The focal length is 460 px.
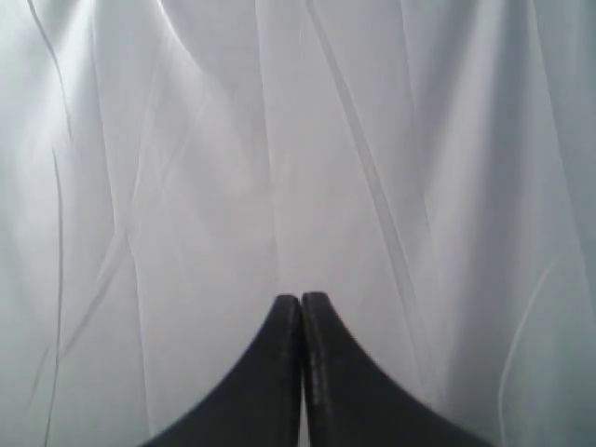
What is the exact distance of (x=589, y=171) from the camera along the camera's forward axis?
2.123 ft

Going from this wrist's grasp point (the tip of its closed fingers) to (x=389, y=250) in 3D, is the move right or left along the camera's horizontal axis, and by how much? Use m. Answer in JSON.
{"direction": "right", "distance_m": 0.133}

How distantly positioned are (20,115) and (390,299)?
60.6 centimetres

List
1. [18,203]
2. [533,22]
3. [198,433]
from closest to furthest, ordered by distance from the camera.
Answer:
[198,433] → [533,22] → [18,203]

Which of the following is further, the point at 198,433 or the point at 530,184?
the point at 530,184

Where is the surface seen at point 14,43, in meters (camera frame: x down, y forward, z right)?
(-0.232, 0.665, -0.406)

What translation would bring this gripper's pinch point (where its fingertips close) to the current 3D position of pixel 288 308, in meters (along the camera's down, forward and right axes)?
(-0.009, -0.013, -0.004)

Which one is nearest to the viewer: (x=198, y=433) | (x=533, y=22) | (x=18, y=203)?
(x=198, y=433)

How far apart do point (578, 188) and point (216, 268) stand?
0.531 m

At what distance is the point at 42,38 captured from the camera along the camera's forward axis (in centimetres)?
66.7

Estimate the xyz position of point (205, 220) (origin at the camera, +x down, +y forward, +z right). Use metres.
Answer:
(0.023, 0.680, -0.136)

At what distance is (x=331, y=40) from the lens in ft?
2.108

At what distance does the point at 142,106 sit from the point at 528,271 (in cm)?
62.1

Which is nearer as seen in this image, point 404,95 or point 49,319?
point 404,95

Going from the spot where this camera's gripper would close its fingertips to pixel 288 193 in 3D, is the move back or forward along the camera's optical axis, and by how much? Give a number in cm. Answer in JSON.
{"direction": "forward", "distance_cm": 54.7}

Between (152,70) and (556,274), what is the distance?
2.187ft

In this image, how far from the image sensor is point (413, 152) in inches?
25.62

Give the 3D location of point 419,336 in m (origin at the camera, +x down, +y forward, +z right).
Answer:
(0.195, 0.682, 0.182)

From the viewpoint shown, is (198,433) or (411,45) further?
(411,45)

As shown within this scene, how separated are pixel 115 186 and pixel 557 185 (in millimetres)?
640

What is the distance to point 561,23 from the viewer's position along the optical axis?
0.621 meters

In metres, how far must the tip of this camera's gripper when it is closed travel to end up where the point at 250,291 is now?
0.574

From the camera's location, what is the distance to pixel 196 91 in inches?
26.26

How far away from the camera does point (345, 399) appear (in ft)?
0.232

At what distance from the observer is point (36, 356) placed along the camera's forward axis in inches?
28.34

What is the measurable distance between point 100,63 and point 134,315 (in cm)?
37.5

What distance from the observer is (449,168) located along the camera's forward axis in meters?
0.658
